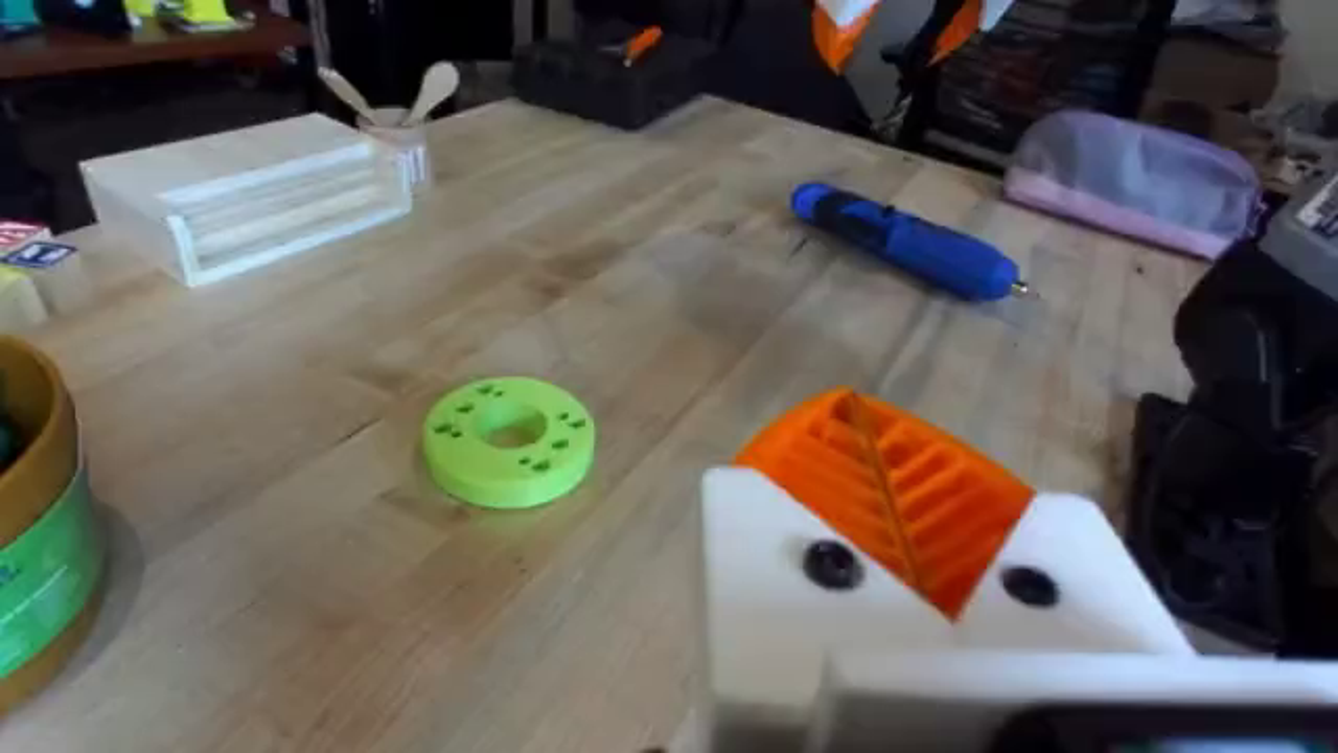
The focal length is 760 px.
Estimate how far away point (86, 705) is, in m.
0.286
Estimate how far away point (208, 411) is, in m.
0.423
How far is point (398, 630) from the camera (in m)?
0.326
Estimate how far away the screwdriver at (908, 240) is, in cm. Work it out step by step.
Actual size ≈ 4.6 cm
Opposite edges: (896, 270), (919, 218)
Apparent size = sqrt((919 - 896)^2 + (270 - 218)^2) = 57 px
Distance from the camera = focal length * actual size / apparent size = 760 * 4.6 / 57 = 61.3 cm
